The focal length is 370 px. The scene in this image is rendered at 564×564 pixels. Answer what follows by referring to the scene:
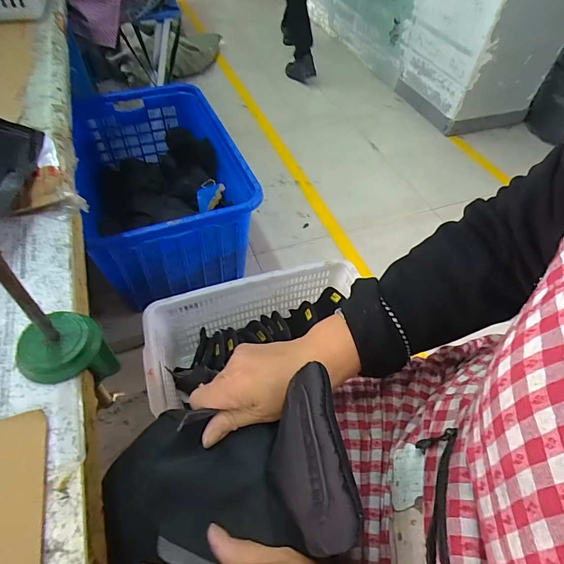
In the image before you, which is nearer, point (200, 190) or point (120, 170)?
point (200, 190)

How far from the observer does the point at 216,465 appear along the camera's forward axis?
310mm

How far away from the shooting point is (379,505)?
0.31m

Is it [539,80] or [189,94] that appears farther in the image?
[539,80]

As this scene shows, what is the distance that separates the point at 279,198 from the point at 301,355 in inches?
52.04

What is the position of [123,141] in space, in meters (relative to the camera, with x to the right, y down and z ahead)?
(-0.619, -0.550, 1.444)

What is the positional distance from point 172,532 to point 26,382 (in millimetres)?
163

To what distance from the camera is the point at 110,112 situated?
1.37m

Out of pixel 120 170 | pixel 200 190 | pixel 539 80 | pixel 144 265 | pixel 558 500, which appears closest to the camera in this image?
pixel 558 500

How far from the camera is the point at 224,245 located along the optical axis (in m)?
1.10

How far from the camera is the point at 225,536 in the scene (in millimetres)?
279

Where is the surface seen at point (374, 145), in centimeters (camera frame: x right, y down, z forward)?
(48.9, -72.0, 195.4)

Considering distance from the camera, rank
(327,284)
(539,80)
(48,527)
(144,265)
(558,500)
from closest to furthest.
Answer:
(558,500)
(48,527)
(144,265)
(327,284)
(539,80)

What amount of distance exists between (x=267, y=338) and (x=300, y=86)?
195.5 cm

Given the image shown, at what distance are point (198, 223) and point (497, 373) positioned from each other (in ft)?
2.80

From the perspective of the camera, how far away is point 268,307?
3.659 ft

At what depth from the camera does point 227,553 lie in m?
0.27

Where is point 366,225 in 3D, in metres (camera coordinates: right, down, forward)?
(0.345, -0.231, 1.512)

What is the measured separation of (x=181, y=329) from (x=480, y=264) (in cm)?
86.2

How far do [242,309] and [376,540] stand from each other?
2.676 feet

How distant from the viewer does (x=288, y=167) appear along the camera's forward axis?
170.6cm

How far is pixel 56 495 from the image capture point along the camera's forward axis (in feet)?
0.81

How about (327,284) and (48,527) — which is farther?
(327,284)
